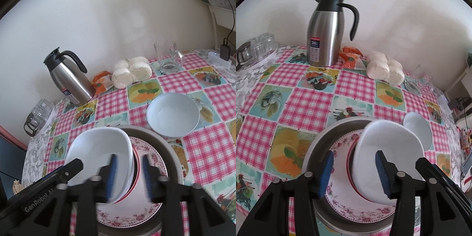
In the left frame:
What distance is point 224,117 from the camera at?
18.7 cm
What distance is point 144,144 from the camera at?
20.1 cm
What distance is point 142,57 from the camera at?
38.4 cm
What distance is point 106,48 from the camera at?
48.3 cm
